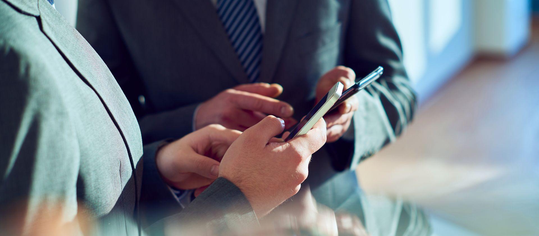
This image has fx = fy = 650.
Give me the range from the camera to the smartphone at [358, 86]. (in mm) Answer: 963
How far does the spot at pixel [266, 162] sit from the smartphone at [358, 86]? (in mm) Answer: 183
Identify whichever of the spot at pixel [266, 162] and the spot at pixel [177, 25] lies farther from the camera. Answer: spot at pixel [177, 25]
